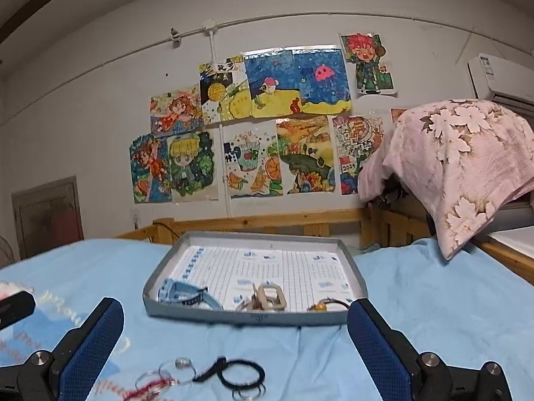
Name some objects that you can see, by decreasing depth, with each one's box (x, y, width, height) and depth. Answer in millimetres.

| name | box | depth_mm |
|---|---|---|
| colorful children's drawing | [130, 134, 42, 69] | 1427 |
| colorful children's drawing | [167, 131, 51, 71] | 1355 |
| colorful children's drawing | [150, 84, 53, 53] | 1334 |
| colorful children's drawing | [224, 121, 58, 77] | 1288 |
| colorful children's drawing | [199, 55, 53, 68] | 1266 |
| colorful children's drawing | [276, 116, 59, 78] | 1220 |
| colorful children's drawing | [243, 49, 59, 69] | 1197 |
| colorful children's drawing | [332, 116, 51, 79] | 1152 |
| colorful children's drawing | [293, 46, 59, 69] | 1150 |
| colorful children's drawing | [340, 33, 57, 62] | 1055 |
| gray shallow box | [143, 231, 224, 95] | 498 |
| silver ring | [157, 357, 40, 29] | 308 |

